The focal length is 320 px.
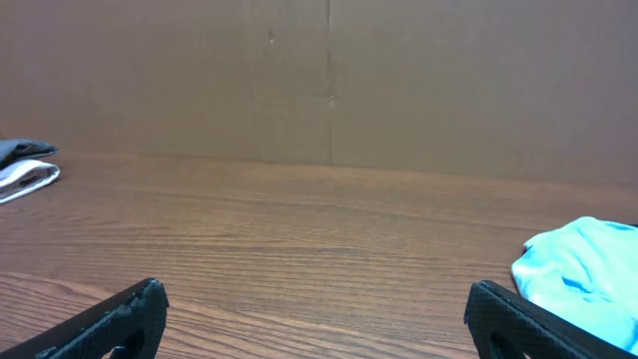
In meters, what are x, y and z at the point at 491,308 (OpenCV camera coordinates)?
(0.045, 0.034, 0.082)

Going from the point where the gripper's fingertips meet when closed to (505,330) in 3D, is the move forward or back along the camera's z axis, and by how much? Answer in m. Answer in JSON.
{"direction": "back", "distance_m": 0.018}

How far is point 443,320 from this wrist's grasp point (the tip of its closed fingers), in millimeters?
263

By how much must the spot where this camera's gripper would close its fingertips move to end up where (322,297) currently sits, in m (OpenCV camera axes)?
(0.007, 0.089, 0.241)

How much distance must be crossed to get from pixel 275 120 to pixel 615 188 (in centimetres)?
59.7

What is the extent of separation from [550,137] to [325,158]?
382mm

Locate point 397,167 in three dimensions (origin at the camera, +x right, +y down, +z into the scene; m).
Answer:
(0.152, -0.021, 0.606)

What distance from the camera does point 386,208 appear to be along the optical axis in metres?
0.49

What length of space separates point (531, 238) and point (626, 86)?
30.0 cm

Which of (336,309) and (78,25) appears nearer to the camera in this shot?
(336,309)

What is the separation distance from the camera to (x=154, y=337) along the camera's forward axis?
88mm

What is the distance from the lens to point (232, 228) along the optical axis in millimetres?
454

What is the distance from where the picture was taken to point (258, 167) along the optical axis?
25.41 inches

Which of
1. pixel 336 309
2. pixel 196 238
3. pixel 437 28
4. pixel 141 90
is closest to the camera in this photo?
pixel 336 309

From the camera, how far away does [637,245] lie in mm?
379

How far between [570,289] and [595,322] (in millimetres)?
42

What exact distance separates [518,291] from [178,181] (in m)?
0.54

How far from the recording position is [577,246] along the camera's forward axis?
36.1 centimetres

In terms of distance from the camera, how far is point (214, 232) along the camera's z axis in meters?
0.44

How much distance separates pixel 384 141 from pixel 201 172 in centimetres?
35.4

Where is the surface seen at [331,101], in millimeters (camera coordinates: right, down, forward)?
(27, -136, 575)

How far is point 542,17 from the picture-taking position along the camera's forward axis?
456 mm

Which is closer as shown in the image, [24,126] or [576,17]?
[576,17]

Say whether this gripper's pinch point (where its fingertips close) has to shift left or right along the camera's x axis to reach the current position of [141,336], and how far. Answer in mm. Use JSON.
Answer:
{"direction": "left", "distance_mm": 45}

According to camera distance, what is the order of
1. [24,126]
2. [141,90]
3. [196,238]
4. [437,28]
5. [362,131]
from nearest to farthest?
[196,238], [437,28], [362,131], [141,90], [24,126]

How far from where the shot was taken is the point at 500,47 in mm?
483

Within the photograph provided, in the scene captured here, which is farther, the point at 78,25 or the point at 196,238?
the point at 78,25
